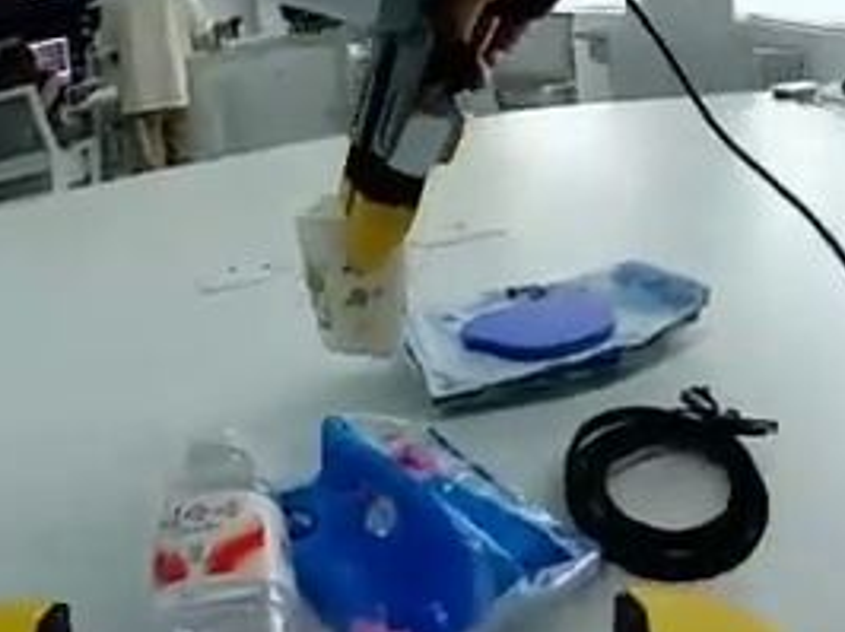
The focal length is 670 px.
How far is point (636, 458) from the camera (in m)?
0.317
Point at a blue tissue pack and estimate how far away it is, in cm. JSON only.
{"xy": [424, 554], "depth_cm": 26.0}
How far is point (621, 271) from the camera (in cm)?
48.0
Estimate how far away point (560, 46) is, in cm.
290.1
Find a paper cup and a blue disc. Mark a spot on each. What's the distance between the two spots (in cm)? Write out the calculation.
Paper cup: at (360, 303), depth ≈ 36.2 cm
Blue disc: at (551, 325), depth ≈ 42.6 cm
Difference across the image ≈ 12.8 cm
Depth difference = 42.6 - 36.2 = 6.4 cm
Distance = √(difference across the image² + depth difference²) = √(12.8² + 6.4²) = 14.3 cm
